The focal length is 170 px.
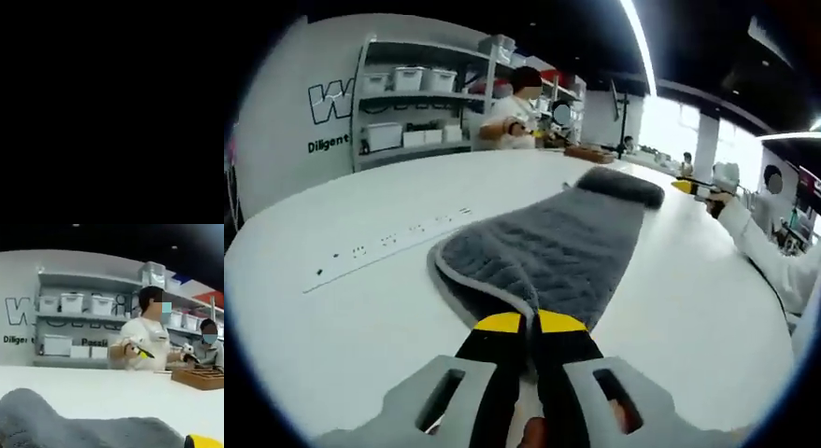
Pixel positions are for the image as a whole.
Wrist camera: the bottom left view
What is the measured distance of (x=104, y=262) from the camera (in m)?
2.84

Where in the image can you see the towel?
(84,440)

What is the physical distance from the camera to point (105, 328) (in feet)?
9.07

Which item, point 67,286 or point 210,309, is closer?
point 67,286

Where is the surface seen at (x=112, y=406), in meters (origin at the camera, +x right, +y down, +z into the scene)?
(0.005, 0.178, 0.393)

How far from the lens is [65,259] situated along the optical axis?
2.63 meters

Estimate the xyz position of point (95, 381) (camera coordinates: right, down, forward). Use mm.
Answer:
(-68, 189, 666)

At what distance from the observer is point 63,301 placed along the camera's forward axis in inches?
77.48

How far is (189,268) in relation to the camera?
3107 millimetres

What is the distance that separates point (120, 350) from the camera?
1126 millimetres

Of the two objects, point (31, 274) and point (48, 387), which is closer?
point (48, 387)

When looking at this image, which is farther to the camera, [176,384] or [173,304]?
[173,304]

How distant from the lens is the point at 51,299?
2084 millimetres

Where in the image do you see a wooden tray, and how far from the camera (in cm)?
(204, 378), 61.9 cm

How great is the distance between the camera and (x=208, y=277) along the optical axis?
130.03 inches

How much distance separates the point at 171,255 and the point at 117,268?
108.2 centimetres

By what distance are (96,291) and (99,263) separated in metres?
0.57

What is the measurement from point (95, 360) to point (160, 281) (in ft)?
5.17

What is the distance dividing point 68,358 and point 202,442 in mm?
2119
